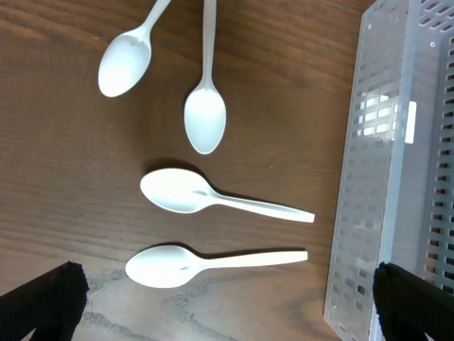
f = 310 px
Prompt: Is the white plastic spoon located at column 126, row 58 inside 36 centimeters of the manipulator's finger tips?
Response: yes

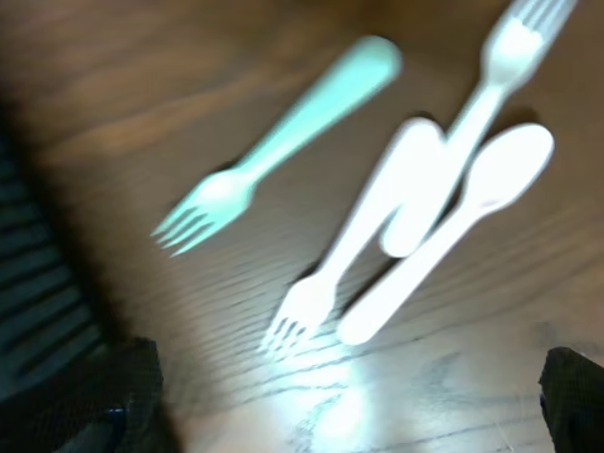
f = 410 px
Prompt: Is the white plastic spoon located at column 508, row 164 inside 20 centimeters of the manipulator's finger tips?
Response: yes

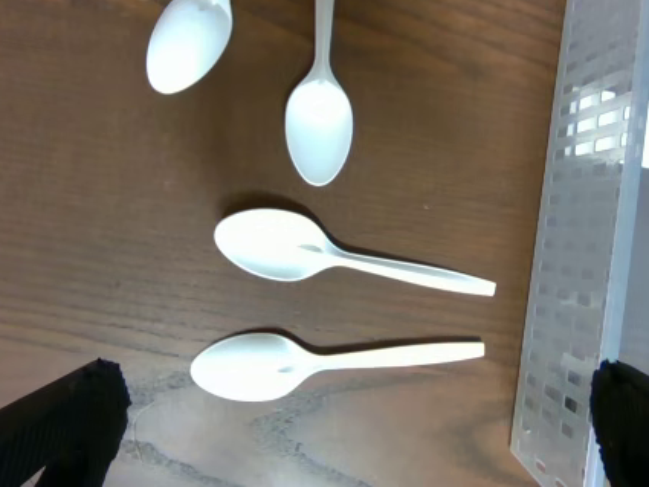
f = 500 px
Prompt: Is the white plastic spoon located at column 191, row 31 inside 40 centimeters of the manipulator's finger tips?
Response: yes

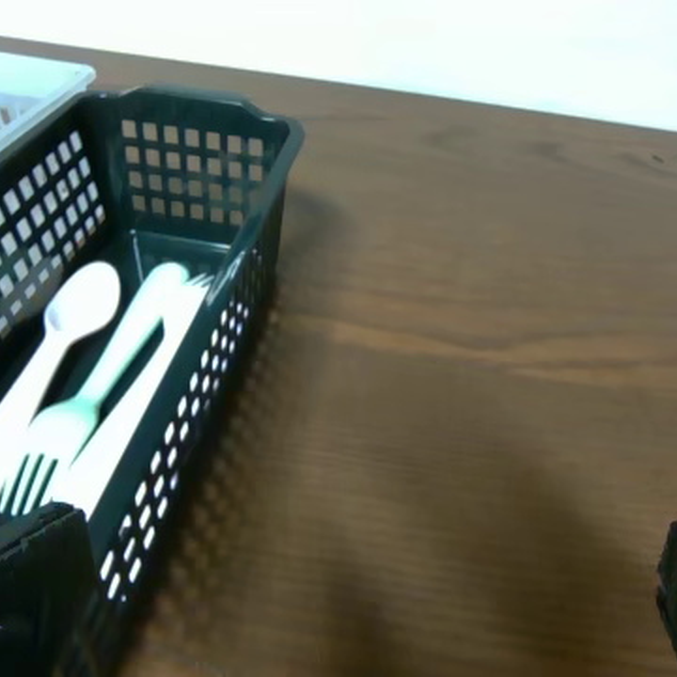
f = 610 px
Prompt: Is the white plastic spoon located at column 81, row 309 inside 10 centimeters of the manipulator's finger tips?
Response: no

